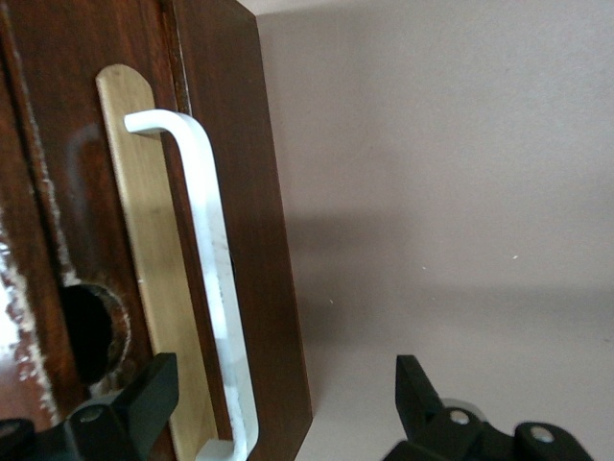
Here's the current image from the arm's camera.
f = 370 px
distance camera the surface at (x=592, y=107)
Roughly is fine. Write numbers in words. Two hundred twenty-seven millimetres
What's the z-distance of the surface at (x=462, y=204) from the camera? Roughly is fine. Write numbers in words. Two hundred sixty-three millimetres
Point to the brass plate. If something is missing from the image, reply 'absent'. (x=144, y=240)
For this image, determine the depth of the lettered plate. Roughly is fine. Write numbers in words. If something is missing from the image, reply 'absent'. absent
